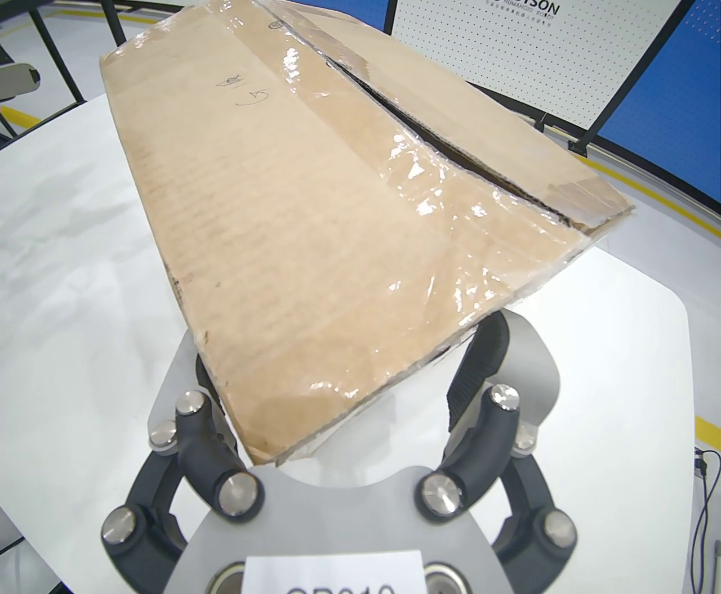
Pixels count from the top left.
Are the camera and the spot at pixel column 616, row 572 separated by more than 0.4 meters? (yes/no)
no
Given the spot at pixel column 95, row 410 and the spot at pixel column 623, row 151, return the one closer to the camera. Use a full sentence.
In the comparison between the spot at pixel column 95, row 410 and the spot at pixel column 623, row 151, the closer to the camera is the spot at pixel column 95, row 410.
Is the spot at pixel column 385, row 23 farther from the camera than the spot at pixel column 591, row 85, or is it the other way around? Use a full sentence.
Measured from the camera, the farther of the spot at pixel column 385, row 23 and the spot at pixel column 591, row 85 is the spot at pixel column 385, row 23.
